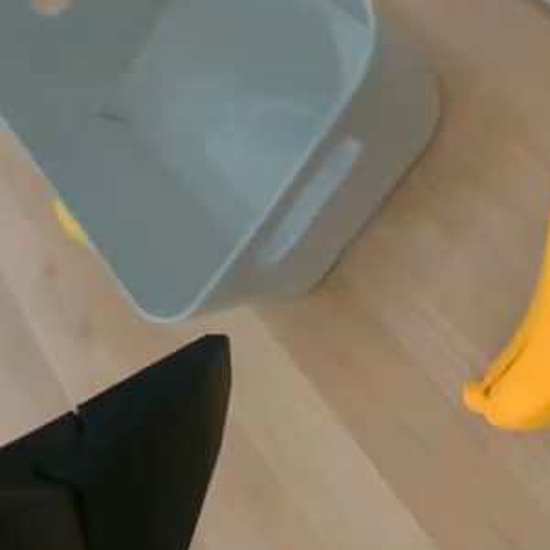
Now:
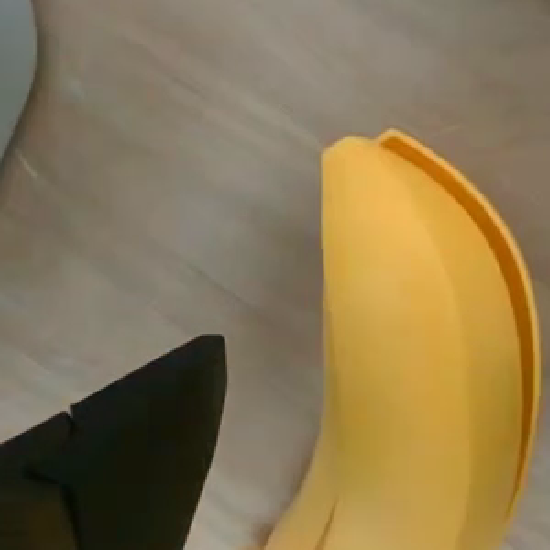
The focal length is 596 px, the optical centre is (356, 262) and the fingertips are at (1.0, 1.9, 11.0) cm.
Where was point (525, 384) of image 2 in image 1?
out of view
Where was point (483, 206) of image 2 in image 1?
out of view
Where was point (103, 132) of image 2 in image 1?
[457, 165]
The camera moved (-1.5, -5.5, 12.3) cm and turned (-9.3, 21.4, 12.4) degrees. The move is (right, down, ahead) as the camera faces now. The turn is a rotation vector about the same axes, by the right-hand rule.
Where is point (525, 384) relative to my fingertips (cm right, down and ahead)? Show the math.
Match in image 1: out of view, so can't triangulate
Depth ≈ 9.6 cm
Right of the camera = (x − centre x) × depth ÷ focal length = (525 − 356) × 9.6 ÷ 596 = 2.7 cm
Down from the camera = (y − centre y) × depth ÷ focal length = (384 − 262) × 9.6 ÷ 596 = 2.0 cm
Offset = (right, down, depth) − fingertips = (2.7, 2.0, 9.6) − (1.0, 1.9, 11.0) = (1.7, 0.1, -1.4) cm
Would closing now pinch that exact spot? yes
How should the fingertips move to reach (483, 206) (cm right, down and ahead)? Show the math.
Match in image 1: out of view, so can't triangulate
Depth ≈ 9.8 cm
Right of the camera = (x − centre x) × depth ÷ focal length = (483 − 356) × 9.8 ÷ 596 = 2.1 cm
Down from the camera = (y − centre y) × depth ÷ focal length = (206 − 262) × 9.8 ÷ 596 = -0.9 cm
Offset = (right, down, depth) − fingertips = (2.1, -0.9, 9.8) − (1.0, 1.9, 11.0) = (1.1, -2.8, -1.2) cm
Would closing now pinch that exact spot? no
